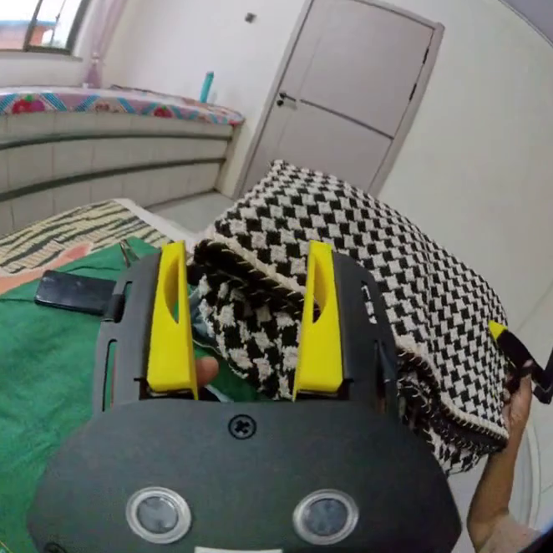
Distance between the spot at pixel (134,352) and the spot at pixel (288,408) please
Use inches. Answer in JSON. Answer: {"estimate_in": 2.0}
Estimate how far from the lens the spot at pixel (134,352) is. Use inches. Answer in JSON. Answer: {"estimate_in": 2.6}
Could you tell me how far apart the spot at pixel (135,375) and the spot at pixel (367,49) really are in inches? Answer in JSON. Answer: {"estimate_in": 69.9}
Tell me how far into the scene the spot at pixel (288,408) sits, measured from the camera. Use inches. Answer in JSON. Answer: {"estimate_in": 2.2}
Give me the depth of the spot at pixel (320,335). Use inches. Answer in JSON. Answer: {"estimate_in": 3.2}
